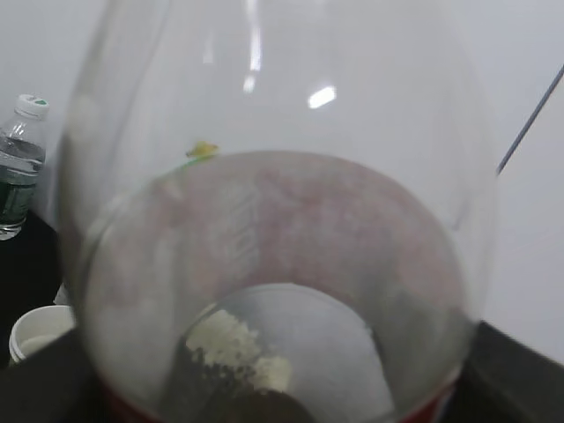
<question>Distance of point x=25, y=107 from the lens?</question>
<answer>About 45.7 cm</answer>
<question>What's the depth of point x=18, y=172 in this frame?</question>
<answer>About 48.1 cm</answer>
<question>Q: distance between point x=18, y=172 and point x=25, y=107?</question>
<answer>About 7.4 cm</answer>
